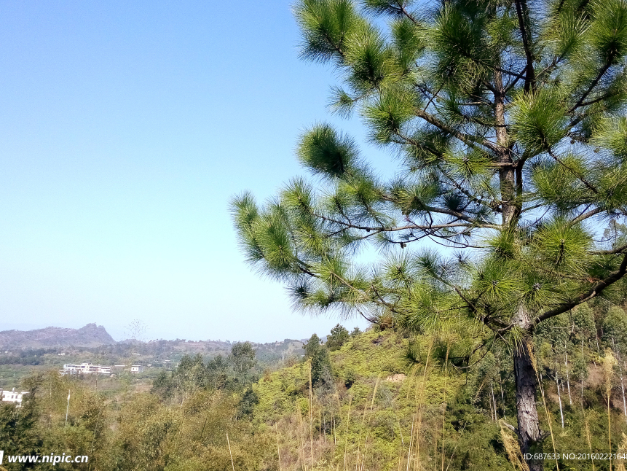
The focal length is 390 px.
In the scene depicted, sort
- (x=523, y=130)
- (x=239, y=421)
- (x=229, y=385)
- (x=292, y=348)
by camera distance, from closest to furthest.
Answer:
(x=523, y=130), (x=239, y=421), (x=229, y=385), (x=292, y=348)

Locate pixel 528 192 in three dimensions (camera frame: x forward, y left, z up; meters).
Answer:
(2.30, -1.25, 0.25)

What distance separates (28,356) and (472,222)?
7098 cm

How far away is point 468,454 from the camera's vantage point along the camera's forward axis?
11039mm

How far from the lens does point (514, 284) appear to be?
1.73 m

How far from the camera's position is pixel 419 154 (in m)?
2.69

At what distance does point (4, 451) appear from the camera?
32.0ft

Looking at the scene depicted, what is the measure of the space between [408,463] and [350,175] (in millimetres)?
1805

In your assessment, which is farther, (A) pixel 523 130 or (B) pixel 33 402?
(B) pixel 33 402

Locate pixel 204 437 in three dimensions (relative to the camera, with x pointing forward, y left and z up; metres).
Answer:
(13.64, 3.80, -7.07)

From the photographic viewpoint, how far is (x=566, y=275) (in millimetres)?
1829

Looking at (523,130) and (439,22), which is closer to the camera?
(523,130)

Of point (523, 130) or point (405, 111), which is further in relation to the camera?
point (405, 111)

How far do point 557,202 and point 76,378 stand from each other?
1793cm

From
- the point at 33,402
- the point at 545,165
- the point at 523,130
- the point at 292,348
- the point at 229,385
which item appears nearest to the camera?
the point at 523,130

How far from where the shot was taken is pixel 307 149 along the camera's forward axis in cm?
289

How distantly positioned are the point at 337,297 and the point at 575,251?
1.37 meters

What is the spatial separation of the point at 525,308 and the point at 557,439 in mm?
8769

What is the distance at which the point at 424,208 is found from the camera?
2.65 m

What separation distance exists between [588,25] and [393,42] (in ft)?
3.81

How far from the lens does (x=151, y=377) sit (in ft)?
151

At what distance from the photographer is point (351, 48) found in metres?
2.52

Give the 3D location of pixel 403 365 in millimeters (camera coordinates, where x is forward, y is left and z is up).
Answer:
(2680, -610, -886)
